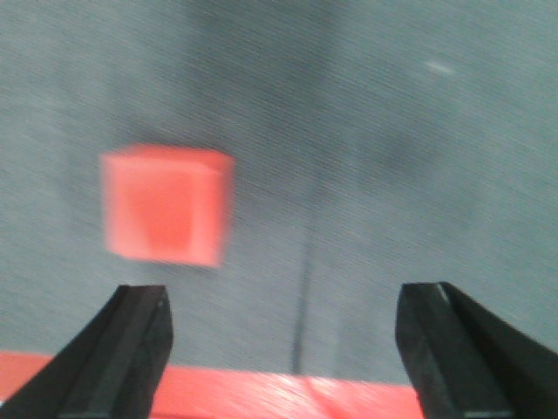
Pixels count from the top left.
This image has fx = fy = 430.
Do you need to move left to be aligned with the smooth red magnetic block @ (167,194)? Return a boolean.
true
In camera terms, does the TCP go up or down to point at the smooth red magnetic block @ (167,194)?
up
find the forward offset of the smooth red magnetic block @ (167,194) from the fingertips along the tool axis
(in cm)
about 3.2 cm
